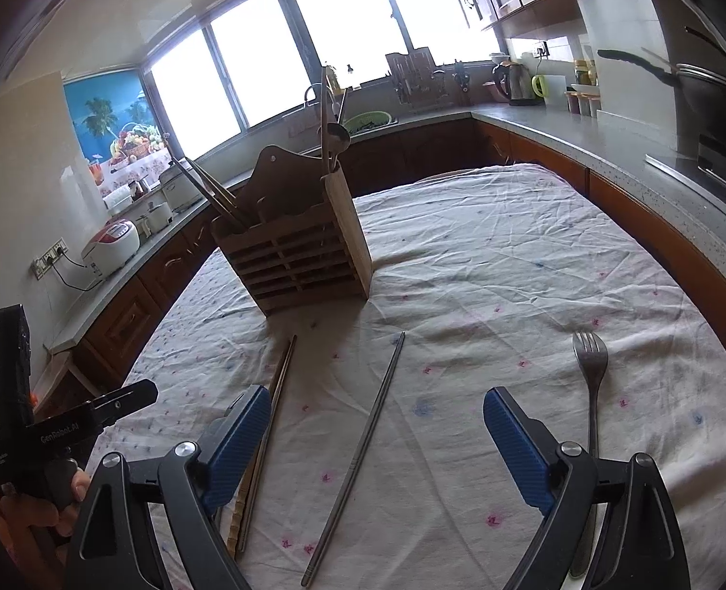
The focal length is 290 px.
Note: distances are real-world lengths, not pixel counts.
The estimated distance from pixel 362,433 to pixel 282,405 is 8.2 cm.
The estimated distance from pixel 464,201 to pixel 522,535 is 44.7 cm.
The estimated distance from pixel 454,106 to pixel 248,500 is 182.7 cm.
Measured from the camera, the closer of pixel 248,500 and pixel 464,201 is pixel 248,500.
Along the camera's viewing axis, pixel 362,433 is 19.7 cm out.
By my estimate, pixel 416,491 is 15.1 cm from the camera.
